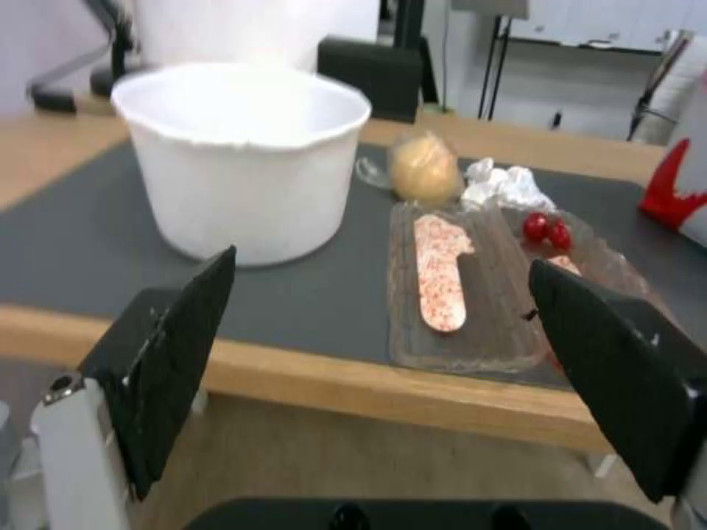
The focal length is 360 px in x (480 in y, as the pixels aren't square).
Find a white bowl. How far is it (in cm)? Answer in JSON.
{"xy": [207, 152], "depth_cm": 24.4}
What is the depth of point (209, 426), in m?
1.112
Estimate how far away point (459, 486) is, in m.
1.053
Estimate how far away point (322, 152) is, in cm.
27.2
